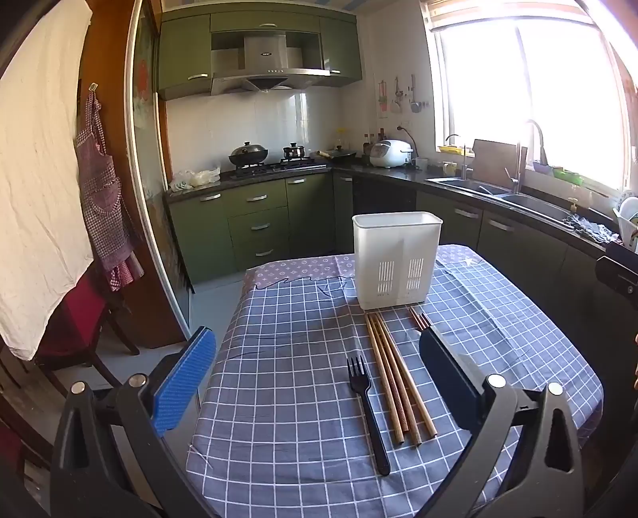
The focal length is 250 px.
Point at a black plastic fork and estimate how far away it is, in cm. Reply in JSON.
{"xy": [359, 380], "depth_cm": 29.1}
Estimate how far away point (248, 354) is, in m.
0.349
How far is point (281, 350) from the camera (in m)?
0.357
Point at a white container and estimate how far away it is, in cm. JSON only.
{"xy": [395, 245], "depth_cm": 36.6}
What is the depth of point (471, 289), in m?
0.443
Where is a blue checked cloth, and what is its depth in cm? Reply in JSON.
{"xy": [280, 445], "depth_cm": 21.7}
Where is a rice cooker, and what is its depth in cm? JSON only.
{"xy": [386, 153], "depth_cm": 158.5}
